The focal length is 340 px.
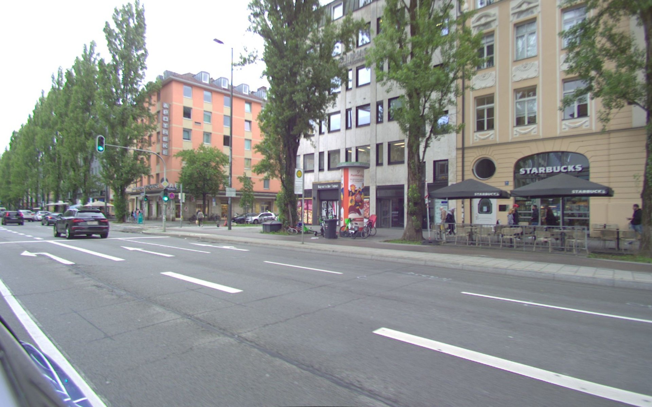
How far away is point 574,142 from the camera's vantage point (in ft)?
60.9

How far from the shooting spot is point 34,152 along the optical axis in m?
77.6

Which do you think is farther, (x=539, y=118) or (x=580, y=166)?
(x=539, y=118)

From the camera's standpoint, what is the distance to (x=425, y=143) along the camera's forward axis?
53.2 ft

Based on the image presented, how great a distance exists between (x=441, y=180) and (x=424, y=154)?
26.2ft

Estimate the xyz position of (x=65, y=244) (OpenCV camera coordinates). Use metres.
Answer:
(-11.58, 1.85, 15.36)

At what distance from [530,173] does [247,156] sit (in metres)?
40.6

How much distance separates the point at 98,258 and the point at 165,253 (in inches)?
84.3

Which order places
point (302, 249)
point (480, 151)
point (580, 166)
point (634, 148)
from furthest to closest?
1. point (480, 151)
2. point (580, 166)
3. point (634, 148)
4. point (302, 249)

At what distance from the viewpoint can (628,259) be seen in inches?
418

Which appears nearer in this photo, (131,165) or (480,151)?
(480,151)

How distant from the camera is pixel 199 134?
4734 cm

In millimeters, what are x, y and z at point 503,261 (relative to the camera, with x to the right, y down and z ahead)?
(5272, 1654, 9773)

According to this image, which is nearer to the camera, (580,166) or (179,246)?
(179,246)

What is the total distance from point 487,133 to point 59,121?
217 feet

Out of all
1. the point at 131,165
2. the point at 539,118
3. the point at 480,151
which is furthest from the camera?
the point at 131,165

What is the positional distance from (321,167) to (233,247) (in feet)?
56.9

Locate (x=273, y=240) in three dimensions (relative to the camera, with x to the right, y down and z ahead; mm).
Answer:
(-2451, 1921, 17699)

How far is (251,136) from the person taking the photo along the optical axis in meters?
53.2

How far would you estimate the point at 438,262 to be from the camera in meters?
9.95

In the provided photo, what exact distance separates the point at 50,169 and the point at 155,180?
2929 cm

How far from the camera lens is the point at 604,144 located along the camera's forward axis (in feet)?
58.0

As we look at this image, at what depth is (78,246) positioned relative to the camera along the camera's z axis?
47.5 feet
